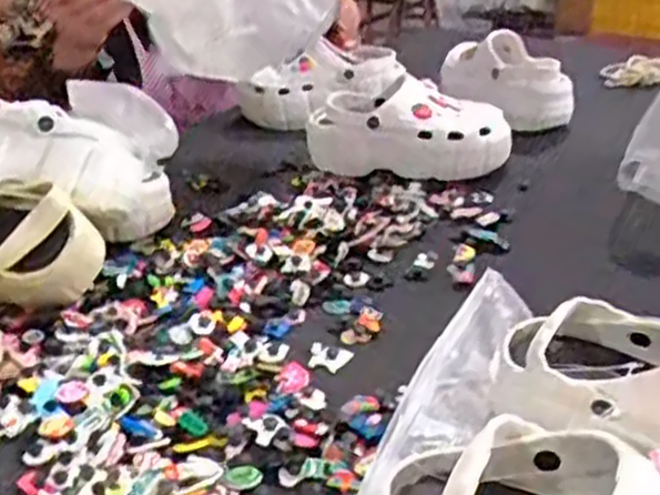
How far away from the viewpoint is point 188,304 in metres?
0.794

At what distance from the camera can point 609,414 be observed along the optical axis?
53.3 centimetres

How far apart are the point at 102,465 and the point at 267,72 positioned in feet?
2.334

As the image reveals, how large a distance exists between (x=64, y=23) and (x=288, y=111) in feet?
1.048

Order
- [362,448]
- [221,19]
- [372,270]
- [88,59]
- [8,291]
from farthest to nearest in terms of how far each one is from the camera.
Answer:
[88,59] → [221,19] → [372,270] → [8,291] → [362,448]

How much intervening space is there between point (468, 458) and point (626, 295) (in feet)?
1.592

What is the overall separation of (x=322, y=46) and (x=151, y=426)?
2.398ft

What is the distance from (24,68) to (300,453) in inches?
31.40

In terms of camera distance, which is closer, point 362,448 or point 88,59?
point 362,448

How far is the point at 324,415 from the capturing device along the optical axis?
65.1cm

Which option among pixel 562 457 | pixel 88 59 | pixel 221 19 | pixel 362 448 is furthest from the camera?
pixel 88 59

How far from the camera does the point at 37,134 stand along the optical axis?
2.669 feet

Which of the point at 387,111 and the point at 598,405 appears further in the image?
the point at 387,111

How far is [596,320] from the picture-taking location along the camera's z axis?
1.989 feet

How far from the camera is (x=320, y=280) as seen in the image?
2.707ft

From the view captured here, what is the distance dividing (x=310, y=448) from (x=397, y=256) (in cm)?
30.1

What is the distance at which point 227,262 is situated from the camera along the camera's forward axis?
839 millimetres

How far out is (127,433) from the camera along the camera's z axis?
639 millimetres

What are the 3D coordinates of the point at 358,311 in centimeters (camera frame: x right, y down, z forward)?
(2.7, 5.9, 78.3)

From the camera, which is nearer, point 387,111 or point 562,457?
point 562,457

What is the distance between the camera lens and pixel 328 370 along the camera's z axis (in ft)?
2.327

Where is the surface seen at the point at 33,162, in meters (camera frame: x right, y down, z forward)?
(-0.284, -0.081, 0.816)

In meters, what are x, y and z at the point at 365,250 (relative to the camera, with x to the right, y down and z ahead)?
(0.037, 0.003, 0.885)
